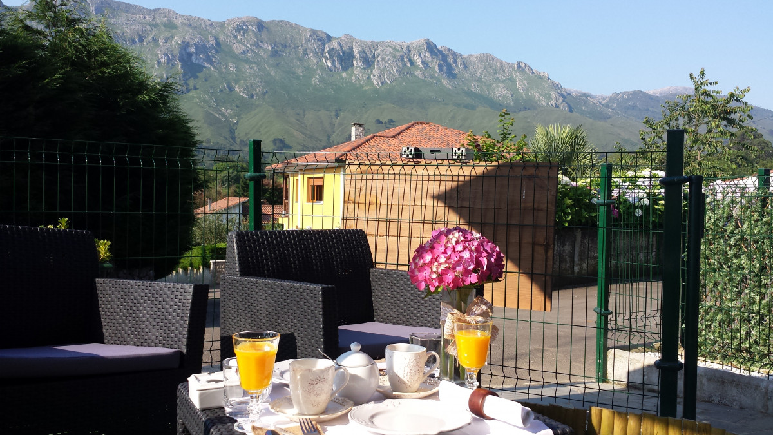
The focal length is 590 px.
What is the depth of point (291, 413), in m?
1.41
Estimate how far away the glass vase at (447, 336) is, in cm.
171.8
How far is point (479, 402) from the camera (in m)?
1.38
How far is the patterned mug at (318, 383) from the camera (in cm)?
135.0
